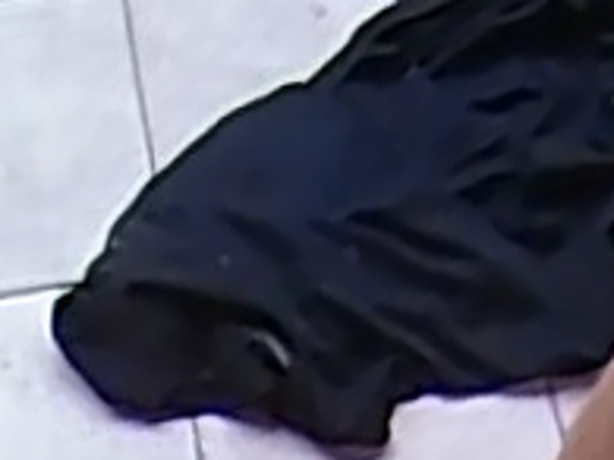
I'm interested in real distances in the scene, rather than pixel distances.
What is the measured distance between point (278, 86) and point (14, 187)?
0.554 ft

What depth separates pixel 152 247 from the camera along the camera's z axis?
105.5 centimetres

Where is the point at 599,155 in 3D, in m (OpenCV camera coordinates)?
(0.169, -0.043, 1.066)

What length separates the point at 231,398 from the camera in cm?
102.3

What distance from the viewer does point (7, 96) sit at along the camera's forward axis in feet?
3.731

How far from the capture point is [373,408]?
102.2cm

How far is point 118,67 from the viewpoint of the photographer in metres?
1.141

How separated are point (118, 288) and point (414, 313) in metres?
0.166

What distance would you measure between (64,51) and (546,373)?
0.359m

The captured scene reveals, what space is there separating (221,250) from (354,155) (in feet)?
0.325

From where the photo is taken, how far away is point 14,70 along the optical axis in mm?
1139

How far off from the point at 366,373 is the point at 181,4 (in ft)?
0.925

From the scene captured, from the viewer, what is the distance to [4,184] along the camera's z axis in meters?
1.110

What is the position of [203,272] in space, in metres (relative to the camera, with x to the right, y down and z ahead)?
(-0.058, 0.024, 1.041)

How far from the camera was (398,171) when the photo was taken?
3.519ft

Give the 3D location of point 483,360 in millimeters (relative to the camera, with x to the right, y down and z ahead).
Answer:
(98, 72, 1029)

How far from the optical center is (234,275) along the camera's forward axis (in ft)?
3.403

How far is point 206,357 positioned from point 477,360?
14.9 centimetres
